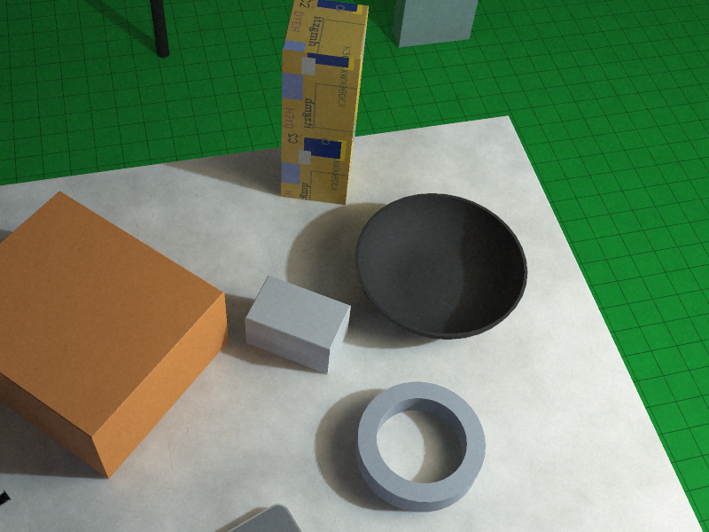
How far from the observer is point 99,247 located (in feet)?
2.487

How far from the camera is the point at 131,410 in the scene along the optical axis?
2.293 ft

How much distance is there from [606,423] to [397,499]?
208 mm

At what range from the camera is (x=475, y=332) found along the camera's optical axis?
78.6 centimetres

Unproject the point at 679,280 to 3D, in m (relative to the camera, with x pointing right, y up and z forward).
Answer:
(0.660, -0.030, 1.811)

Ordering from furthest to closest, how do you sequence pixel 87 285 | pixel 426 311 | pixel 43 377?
pixel 426 311, pixel 87 285, pixel 43 377

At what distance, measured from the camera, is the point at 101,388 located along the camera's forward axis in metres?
0.685

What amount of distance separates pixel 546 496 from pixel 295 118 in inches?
15.64

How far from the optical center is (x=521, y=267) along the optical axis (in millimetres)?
835

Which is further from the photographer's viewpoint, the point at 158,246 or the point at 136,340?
the point at 158,246

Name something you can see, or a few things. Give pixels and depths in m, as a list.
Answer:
- box [321, 97]: 0.789 m
- bowl [440, 266]: 0.870 m

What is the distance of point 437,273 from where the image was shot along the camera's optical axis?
86.5 centimetres

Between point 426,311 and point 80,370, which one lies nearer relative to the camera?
point 80,370

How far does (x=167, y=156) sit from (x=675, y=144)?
44.70 inches

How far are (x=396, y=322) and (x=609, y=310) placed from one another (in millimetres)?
1076

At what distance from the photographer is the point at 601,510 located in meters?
0.746

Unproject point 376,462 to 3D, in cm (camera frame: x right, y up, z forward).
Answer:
(1.8, -16.1, 73.0)

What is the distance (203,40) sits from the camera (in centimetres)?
210.7
